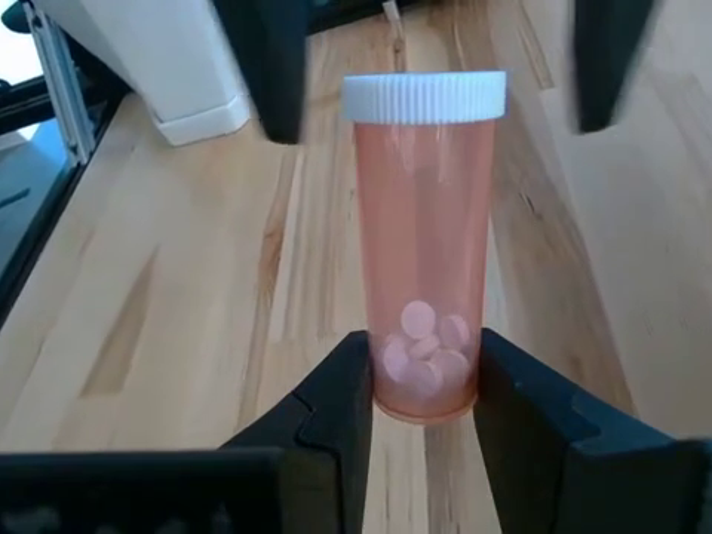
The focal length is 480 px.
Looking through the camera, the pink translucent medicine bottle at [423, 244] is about 8.1 cm away.
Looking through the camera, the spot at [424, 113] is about 7.2 cm away.
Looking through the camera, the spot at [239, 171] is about 38.0 cm away.
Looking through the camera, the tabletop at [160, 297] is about 32.6 cm away.
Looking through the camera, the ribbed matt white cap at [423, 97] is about 7.2 cm away.
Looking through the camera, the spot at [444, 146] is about 7.5 cm away.
